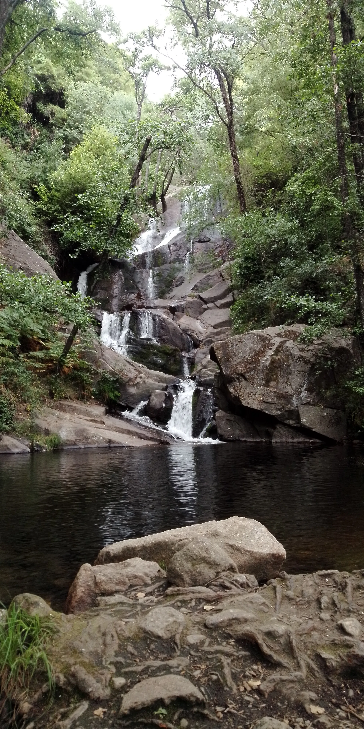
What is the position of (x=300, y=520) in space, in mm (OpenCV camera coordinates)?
(1584, 2091, 6180)

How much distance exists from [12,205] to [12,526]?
20.3 metres

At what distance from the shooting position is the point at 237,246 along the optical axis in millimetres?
23969

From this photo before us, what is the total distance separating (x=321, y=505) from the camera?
6.94 m

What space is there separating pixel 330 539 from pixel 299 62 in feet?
44.8

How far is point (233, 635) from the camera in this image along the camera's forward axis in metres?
2.87

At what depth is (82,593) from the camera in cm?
352

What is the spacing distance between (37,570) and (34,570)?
0.07 ft

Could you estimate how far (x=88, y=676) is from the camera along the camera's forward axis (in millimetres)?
2514

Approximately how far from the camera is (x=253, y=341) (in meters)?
16.5

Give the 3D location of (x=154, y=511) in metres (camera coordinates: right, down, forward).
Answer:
(-0.41, 2.19, 6.87)

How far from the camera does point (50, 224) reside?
2822 cm

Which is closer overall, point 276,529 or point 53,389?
point 276,529

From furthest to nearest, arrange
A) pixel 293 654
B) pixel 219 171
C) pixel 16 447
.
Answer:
pixel 219 171 > pixel 16 447 > pixel 293 654

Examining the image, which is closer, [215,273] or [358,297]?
[358,297]

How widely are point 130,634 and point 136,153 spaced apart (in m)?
25.9

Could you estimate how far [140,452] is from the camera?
14.1m

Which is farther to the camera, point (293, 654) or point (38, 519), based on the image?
point (38, 519)

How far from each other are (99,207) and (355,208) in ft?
40.2

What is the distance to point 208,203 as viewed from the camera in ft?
87.2

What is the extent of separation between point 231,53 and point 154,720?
83.2 feet

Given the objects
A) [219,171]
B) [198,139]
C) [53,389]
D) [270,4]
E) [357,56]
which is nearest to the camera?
[357,56]

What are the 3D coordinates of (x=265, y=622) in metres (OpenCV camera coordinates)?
(0.54, 1.66, 2.98)
